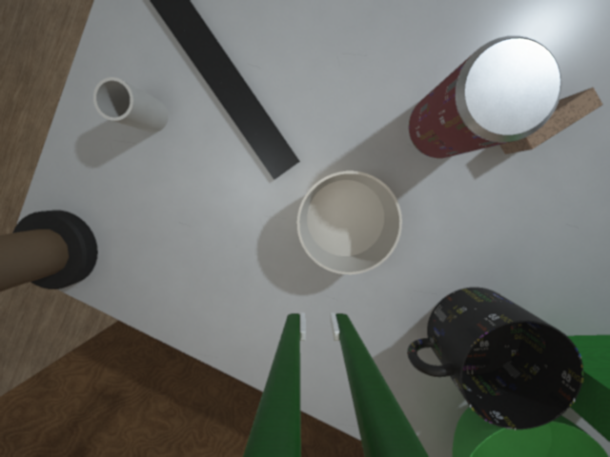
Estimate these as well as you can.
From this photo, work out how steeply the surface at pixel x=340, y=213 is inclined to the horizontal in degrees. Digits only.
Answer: 0
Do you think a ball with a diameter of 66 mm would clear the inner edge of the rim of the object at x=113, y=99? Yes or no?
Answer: No
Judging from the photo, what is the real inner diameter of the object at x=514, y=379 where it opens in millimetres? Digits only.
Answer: 97
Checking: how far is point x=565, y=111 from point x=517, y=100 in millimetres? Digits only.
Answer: 119
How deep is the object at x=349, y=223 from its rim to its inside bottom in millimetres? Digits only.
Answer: 47
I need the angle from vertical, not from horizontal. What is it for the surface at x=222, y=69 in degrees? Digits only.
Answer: 90
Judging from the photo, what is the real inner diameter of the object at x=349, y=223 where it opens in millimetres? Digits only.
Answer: 92
